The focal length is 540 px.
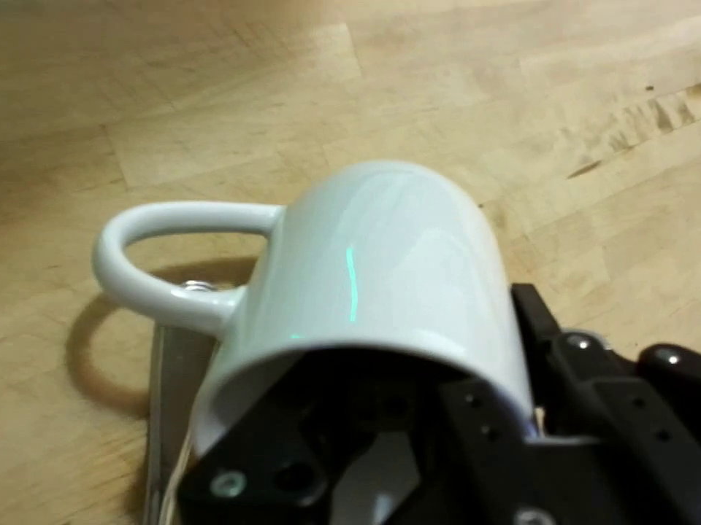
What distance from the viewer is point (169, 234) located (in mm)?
179

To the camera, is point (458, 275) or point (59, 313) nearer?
point (458, 275)

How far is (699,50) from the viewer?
36.2cm

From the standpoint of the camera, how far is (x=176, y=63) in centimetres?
19.4

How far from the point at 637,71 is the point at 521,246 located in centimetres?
15.4

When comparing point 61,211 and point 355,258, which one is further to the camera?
point 61,211

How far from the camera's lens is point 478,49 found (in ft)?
0.861

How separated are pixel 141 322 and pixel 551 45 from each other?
0.250 meters

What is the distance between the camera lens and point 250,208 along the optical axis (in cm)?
18.1

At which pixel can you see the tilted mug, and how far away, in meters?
(393, 256), 0.135 meters

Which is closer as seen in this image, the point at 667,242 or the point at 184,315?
the point at 184,315

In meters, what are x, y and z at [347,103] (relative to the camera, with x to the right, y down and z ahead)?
(-0.001, -0.067, 0.226)

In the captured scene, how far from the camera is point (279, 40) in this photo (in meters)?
0.213

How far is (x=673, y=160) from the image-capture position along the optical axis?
0.341m

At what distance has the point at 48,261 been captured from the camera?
17.4cm

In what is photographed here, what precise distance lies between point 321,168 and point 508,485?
166 mm

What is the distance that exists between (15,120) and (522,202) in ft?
0.709

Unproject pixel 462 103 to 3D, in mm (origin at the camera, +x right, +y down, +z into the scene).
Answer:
(54, -77, 256)
